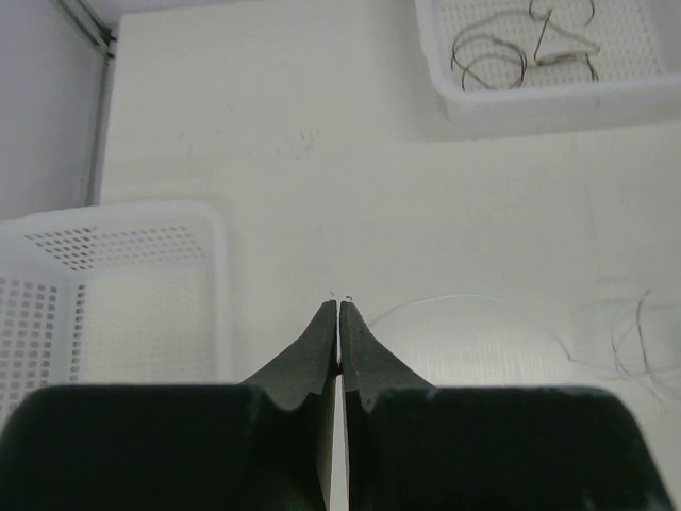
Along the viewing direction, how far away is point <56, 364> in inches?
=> 19
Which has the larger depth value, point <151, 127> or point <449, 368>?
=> point <151, 127>
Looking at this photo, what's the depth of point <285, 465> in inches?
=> 2
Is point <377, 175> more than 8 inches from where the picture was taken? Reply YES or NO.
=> YES.
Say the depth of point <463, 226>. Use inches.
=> 19
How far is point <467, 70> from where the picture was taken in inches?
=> 21
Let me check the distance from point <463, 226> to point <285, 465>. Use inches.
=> 18
